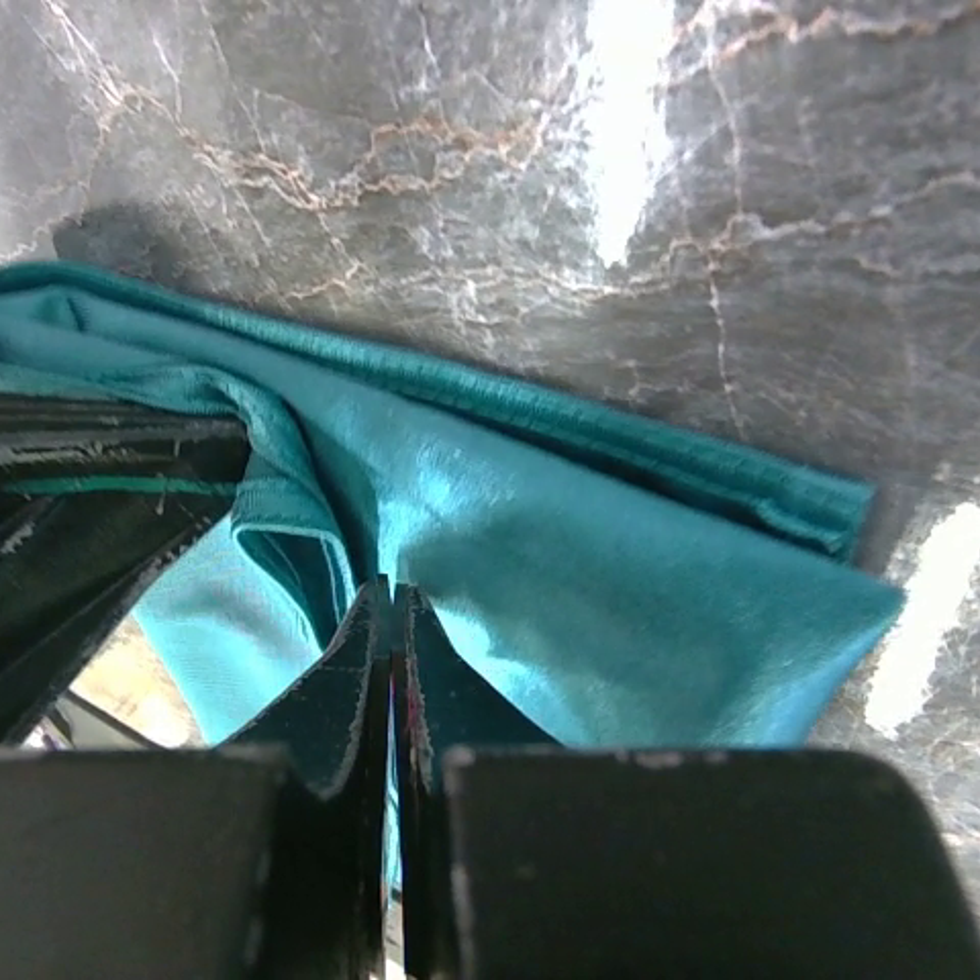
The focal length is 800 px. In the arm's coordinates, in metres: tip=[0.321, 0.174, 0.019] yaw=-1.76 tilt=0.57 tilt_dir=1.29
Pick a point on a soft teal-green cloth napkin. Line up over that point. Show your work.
Soft teal-green cloth napkin: at (642, 576)
Going straight down, the gripper lands at: (420, 570)
Offset right in the image ≈ 0.041 m
Offset up in the image ≈ 0.036 m
Image right, in the arm's axes = (cos(yaw), sin(yaw)) = (cos(-1.76), sin(-1.76)) = (-0.188, -0.982)
Image up, in the arm's axes = (-sin(yaw), cos(yaw)) = (0.982, -0.188)
Move = offset right * image right + offset up * image up = 0.041 * (-0.188, -0.982) + 0.036 * (0.982, -0.188) = (0.028, -0.047) m
Target = tip + move = (0.321, 0.174) + (0.028, -0.047) = (0.349, 0.127) m
Distance to move = sqrt(0.028^2 + (-0.047)^2) = 0.055 m
Lined up already (within 0.02 m)? 0.055 >= 0.02, so no
